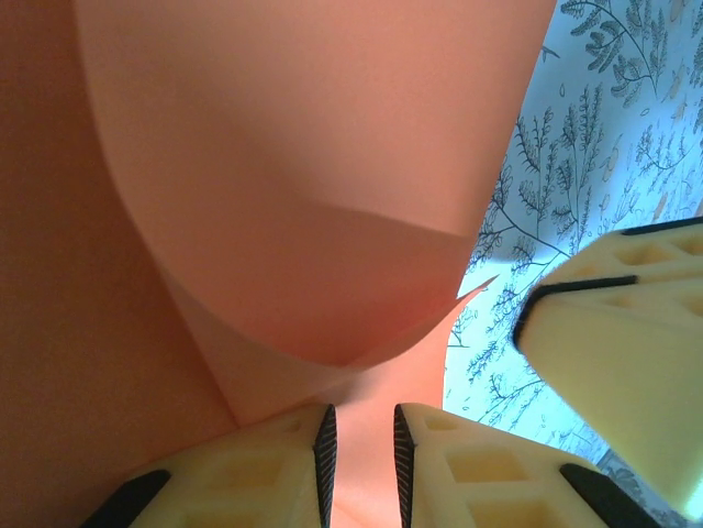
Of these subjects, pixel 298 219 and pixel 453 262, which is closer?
pixel 298 219

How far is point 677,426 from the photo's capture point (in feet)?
0.23

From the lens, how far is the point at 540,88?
11.1cm

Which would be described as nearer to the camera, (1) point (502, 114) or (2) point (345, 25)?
(2) point (345, 25)

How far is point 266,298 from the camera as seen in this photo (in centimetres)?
6.9

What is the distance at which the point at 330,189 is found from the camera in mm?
71

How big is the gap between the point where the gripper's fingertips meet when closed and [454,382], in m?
0.05

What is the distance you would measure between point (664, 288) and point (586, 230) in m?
0.11

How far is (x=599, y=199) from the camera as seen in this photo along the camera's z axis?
17.5 cm

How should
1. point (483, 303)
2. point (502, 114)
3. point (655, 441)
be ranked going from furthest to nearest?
point (483, 303), point (502, 114), point (655, 441)

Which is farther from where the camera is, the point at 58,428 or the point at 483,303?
the point at 483,303

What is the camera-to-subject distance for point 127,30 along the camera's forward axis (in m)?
0.04

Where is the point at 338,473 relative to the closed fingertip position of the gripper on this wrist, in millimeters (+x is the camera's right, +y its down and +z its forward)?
(-6, 17, 11)

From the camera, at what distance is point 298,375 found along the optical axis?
0.265ft

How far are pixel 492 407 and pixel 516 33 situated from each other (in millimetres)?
134

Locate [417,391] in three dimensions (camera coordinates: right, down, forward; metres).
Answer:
(0.017, 0.035, 0.118)

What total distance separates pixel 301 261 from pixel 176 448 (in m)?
0.04

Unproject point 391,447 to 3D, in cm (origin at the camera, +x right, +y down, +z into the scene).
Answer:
(1.0, 5.0, 11.7)

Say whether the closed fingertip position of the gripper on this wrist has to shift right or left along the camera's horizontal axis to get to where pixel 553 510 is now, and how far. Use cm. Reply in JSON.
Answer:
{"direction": "right", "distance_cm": 2.3}

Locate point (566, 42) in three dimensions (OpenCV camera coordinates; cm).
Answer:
(5.6, -5.9, 11.2)

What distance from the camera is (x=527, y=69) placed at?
0.10 metres

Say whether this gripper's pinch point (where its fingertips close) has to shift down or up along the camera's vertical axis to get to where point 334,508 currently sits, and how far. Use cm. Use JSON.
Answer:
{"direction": "down", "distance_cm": 2.7}

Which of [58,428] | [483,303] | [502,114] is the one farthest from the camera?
[483,303]

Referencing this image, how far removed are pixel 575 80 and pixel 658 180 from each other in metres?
0.16

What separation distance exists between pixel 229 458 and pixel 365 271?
0.04 m

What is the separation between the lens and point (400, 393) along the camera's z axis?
11.1cm

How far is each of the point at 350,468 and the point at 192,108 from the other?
91mm
